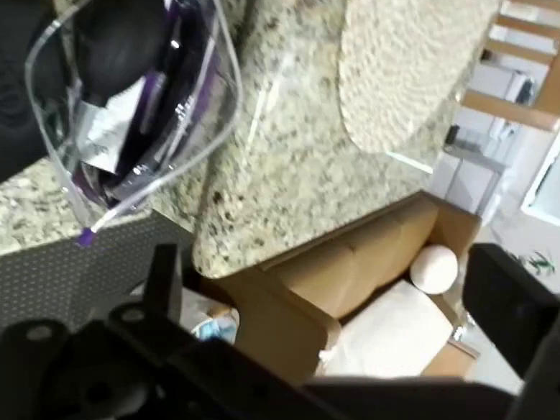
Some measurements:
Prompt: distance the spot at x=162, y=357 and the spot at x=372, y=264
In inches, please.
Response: 106.6 in

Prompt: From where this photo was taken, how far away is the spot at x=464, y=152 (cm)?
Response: 342.7 cm

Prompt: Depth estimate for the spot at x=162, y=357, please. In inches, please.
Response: 3.7 in

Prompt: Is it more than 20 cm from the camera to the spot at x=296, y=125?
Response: Yes

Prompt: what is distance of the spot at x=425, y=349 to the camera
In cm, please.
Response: 311.5 cm

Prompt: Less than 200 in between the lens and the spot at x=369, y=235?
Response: Yes

